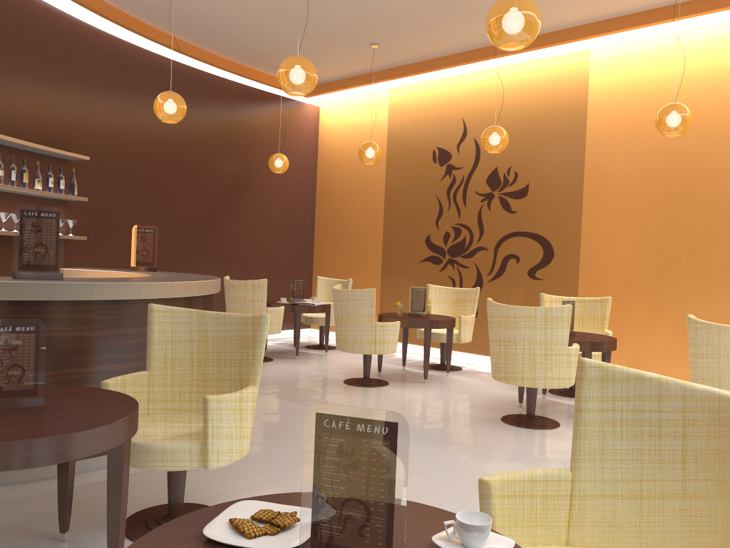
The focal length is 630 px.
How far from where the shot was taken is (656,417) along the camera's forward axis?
1837 millimetres

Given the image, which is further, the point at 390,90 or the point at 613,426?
the point at 390,90

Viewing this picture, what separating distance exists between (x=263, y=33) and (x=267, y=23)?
0.35 meters

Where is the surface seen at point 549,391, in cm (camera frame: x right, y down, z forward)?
(192, 122, 657)

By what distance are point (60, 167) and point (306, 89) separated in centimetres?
343

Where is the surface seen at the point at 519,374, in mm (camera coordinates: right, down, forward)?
(1216, 795, 4980)

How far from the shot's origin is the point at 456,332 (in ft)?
25.1

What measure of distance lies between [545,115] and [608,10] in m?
1.47

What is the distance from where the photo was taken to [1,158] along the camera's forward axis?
5859mm

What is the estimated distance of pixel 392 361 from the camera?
321 inches

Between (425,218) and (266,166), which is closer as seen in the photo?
(425,218)

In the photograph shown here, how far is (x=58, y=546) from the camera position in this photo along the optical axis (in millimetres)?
2723

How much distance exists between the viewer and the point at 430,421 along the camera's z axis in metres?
5.16

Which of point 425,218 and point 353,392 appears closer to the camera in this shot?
point 353,392

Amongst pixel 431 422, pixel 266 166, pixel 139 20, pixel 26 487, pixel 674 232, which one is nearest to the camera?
pixel 26 487

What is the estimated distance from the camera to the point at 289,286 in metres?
10.2

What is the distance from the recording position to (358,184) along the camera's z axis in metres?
9.92

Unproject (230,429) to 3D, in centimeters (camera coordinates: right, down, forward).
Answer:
(-60, 69, 280)

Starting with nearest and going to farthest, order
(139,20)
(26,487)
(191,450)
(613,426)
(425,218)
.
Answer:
(613,426)
(191,450)
(26,487)
(139,20)
(425,218)

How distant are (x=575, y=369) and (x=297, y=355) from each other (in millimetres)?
3863

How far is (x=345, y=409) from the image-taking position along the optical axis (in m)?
1.20

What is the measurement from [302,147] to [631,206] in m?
5.30

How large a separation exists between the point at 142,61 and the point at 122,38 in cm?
33
